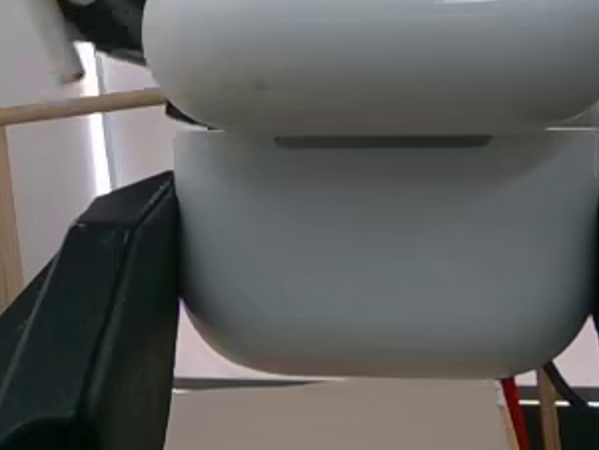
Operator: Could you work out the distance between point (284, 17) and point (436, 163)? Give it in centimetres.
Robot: 2.5 cm
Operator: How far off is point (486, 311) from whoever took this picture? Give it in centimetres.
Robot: 9.0 cm
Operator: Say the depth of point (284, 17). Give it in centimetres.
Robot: 7.6 cm
